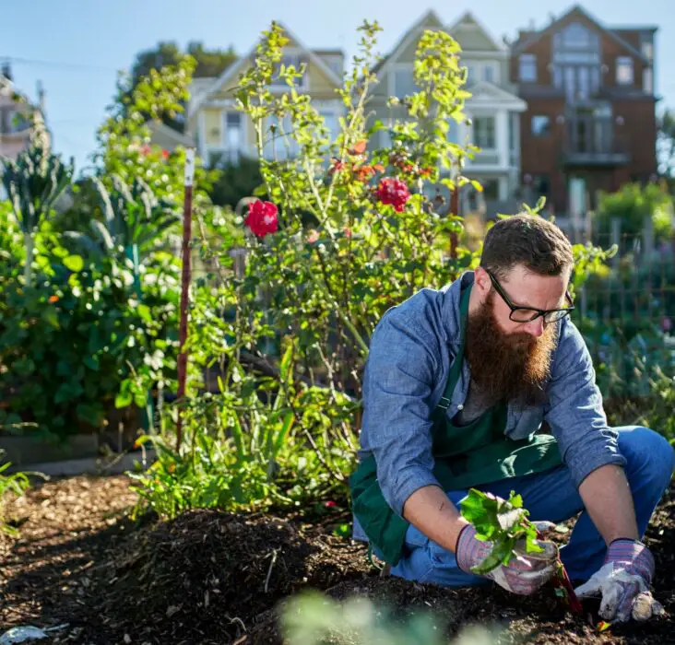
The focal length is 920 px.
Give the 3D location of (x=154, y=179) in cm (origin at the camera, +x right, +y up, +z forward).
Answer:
(-149, 117, 747)

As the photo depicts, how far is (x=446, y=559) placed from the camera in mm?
2344

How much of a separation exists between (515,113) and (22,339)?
28774 millimetres

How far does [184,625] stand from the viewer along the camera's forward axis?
2.65 m

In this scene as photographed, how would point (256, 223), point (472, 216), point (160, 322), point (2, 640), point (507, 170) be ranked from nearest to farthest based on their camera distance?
point (2, 640) < point (256, 223) < point (160, 322) < point (472, 216) < point (507, 170)

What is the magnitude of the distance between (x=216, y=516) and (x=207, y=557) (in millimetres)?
242

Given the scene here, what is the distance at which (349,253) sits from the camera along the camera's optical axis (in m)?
3.47

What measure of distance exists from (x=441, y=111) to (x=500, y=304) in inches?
61.6

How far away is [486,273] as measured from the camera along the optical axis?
227cm

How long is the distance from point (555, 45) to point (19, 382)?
3321 centimetres

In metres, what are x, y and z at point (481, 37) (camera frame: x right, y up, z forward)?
(4.89, 9.68, 31.06)

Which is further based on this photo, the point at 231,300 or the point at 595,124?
the point at 595,124

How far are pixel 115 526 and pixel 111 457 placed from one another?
44.1 inches

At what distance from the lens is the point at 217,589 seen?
2723 mm

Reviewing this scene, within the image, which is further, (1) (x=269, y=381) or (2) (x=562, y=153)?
(2) (x=562, y=153)

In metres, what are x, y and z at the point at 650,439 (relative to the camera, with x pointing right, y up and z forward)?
(0.90, -0.34, 2.63)

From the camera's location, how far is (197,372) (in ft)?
14.9

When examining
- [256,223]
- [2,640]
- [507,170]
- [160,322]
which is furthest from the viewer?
[507,170]

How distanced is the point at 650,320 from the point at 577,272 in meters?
2.58

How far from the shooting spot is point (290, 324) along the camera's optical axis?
3719 millimetres

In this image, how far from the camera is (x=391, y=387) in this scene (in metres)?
2.30

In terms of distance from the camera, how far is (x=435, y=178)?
142 inches

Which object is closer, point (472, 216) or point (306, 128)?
point (306, 128)
